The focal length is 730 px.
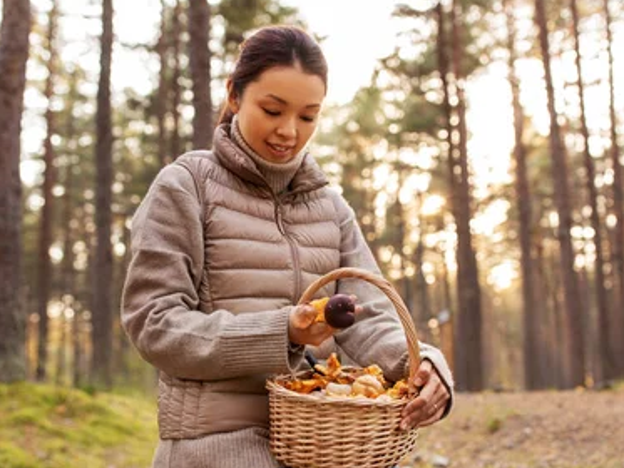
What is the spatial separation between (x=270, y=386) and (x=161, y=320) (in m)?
0.38

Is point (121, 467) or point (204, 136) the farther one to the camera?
point (204, 136)

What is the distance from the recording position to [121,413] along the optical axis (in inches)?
336

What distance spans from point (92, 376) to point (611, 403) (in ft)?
26.5

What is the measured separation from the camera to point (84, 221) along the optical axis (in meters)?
29.7

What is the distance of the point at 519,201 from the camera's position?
64.8 ft

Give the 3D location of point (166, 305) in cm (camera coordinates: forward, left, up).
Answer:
(218, 44, -21)

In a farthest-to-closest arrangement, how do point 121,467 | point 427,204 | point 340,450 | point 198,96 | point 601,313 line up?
point 427,204, point 601,313, point 198,96, point 121,467, point 340,450

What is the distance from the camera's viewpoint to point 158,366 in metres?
2.18

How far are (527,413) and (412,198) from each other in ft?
66.6

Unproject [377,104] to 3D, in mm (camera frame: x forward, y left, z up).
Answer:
(23100, -2067, 4092)

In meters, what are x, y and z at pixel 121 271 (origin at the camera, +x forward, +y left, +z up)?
(29.40, 7.69, -1.53)

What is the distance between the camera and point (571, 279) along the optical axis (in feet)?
49.4

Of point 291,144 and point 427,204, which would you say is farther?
point 427,204

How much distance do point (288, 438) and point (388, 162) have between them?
67.1 ft

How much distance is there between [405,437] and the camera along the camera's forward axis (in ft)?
7.24

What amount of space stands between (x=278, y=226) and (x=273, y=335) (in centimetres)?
51

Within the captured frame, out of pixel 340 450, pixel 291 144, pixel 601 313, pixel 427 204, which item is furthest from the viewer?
pixel 427 204

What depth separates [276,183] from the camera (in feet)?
8.29

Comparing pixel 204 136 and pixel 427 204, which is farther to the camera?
pixel 427 204

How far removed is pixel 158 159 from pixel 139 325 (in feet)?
58.4

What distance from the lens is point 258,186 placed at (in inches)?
99.2

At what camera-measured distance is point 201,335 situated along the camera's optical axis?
210 cm
